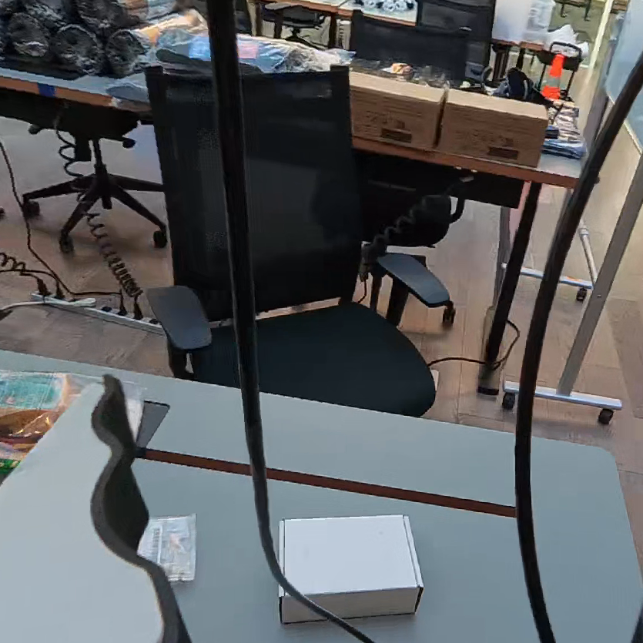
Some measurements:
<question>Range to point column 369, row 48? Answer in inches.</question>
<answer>Around 96.3 inches.</answer>
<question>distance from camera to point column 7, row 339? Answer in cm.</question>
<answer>235.3 centimetres from the camera.</answer>
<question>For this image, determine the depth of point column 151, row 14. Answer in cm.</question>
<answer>Roughly 217.0 centimetres from the viewpoint.</answer>
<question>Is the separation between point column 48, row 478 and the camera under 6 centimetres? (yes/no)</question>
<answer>No</answer>
